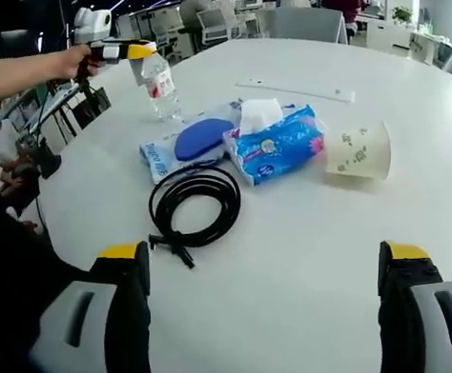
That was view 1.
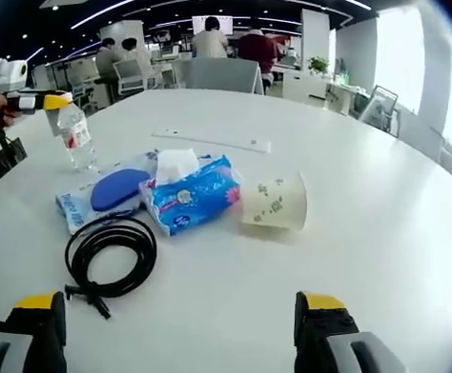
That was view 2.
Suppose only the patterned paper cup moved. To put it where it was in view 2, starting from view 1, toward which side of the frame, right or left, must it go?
left
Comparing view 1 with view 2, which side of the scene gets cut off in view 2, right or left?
left
